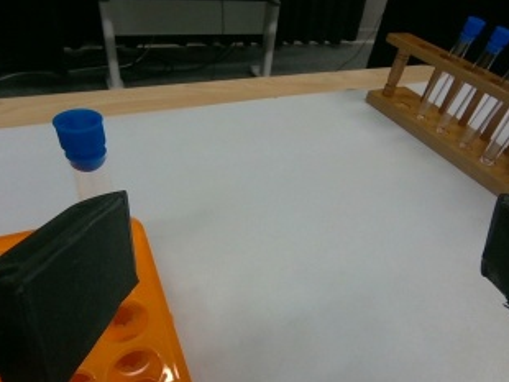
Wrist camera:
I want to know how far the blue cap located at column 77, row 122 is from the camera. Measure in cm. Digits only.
12.8
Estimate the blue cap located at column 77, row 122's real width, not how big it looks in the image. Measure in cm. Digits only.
1.5
